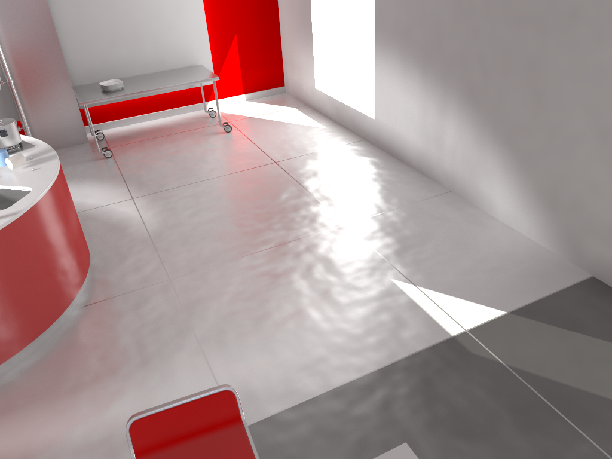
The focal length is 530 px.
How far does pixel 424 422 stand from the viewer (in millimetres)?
2726

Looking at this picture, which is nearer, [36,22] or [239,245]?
[239,245]

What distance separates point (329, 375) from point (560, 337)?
141 centimetres

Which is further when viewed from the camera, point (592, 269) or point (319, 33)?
point (319, 33)

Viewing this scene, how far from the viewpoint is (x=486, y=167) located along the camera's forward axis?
4.32m

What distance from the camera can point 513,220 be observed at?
4216 millimetres

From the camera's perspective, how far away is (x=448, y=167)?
4.77 metres

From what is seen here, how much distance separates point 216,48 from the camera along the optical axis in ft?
23.0

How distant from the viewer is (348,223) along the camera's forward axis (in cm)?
447

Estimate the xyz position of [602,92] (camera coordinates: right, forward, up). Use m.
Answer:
(1.80, 3.22, 0.83)

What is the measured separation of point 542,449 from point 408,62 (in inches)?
137

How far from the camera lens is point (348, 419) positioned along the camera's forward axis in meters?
2.77

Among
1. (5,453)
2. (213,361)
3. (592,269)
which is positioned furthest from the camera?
(592,269)

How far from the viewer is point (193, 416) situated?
1860 mm

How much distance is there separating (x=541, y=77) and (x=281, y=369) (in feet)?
8.47

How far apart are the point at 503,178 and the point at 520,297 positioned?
109cm

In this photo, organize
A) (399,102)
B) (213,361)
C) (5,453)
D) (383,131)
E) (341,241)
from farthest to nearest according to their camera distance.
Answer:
(383,131) → (399,102) → (341,241) → (213,361) → (5,453)

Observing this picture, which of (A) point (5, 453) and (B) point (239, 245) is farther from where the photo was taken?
(B) point (239, 245)

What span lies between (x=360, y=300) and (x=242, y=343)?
852 millimetres

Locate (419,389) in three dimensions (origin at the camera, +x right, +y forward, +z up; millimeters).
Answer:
(625, 2912, -878)

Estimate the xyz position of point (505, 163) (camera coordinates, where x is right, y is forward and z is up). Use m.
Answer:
(1.55, 4.11, 0.51)

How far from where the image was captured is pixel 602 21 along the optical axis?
309cm

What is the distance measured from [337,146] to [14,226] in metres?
3.61
